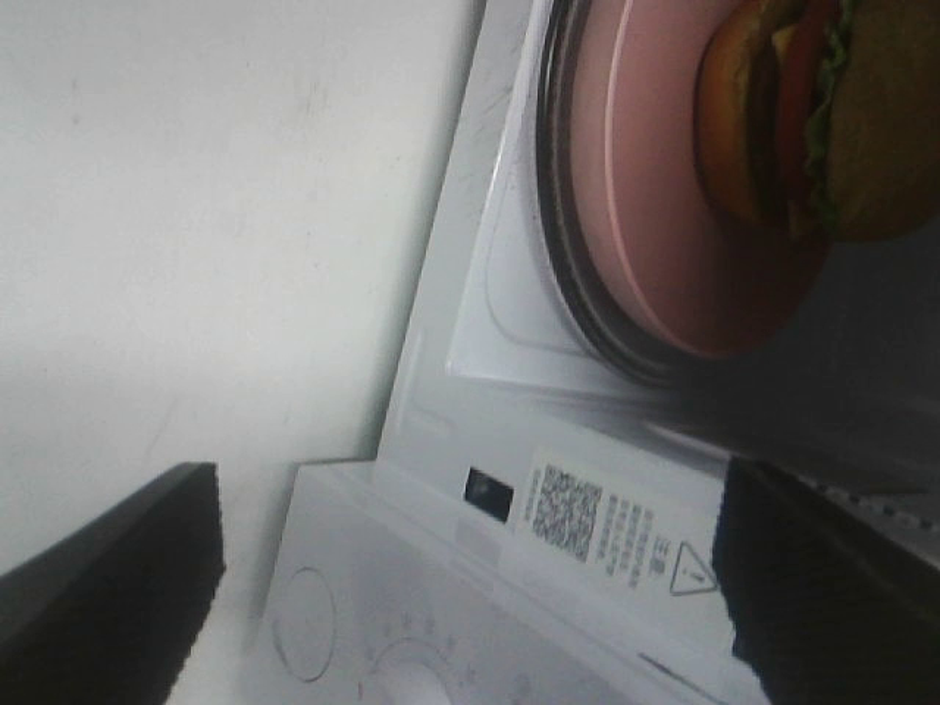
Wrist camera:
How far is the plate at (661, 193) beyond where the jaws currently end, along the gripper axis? approximately 8.1 inches
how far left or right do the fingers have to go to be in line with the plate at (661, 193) 3.3 inches right
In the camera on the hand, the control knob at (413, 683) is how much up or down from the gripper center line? 4.1 inches down
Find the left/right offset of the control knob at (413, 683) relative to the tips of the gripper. 0.6 inches left
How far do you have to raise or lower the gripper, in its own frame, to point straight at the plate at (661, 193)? 0.5 inches up
